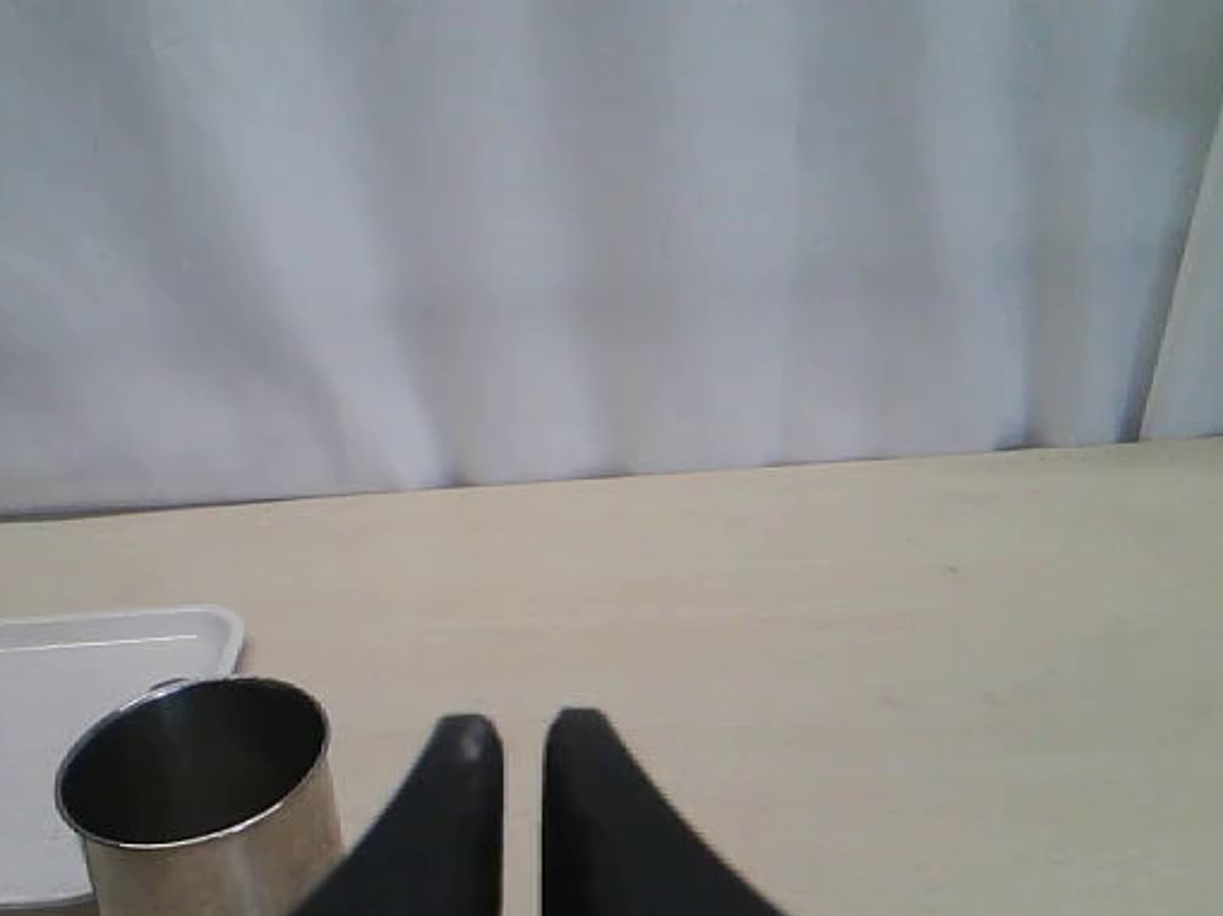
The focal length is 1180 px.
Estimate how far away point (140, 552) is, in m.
0.68
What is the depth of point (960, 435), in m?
0.70
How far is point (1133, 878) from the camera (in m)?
0.39
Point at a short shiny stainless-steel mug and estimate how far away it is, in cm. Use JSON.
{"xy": [200, 792], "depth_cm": 40.9}
